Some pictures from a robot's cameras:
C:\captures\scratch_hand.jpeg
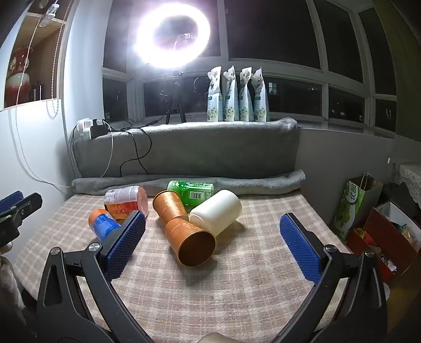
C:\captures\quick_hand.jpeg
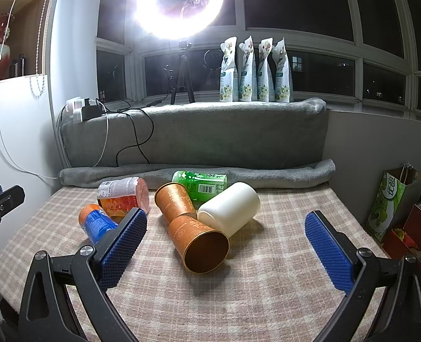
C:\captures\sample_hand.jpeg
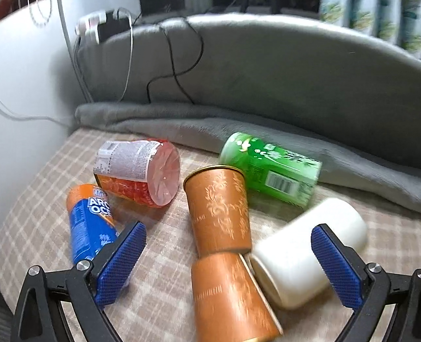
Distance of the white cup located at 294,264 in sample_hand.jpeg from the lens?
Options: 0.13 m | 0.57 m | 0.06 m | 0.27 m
0.13 m
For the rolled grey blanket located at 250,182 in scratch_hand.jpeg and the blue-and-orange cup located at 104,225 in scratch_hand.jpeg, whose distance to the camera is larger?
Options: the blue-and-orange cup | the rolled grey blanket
the rolled grey blanket
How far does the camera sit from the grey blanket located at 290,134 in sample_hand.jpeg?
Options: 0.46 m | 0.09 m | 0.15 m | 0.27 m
0.27 m
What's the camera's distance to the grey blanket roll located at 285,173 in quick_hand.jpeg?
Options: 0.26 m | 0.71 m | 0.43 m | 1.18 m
0.43 m
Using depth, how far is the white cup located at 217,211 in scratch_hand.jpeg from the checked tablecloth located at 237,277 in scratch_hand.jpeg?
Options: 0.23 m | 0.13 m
0.13 m
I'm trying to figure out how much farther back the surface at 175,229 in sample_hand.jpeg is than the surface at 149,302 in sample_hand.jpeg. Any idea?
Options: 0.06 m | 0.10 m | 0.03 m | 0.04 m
0.06 m
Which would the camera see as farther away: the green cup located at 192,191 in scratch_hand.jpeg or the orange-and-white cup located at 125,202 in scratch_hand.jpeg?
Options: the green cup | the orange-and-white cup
the green cup
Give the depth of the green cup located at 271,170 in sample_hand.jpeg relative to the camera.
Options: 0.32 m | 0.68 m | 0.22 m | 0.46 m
0.22 m
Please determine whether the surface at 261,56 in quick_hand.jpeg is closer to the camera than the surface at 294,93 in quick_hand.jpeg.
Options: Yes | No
Yes
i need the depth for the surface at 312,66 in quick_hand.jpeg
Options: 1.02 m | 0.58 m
1.02 m
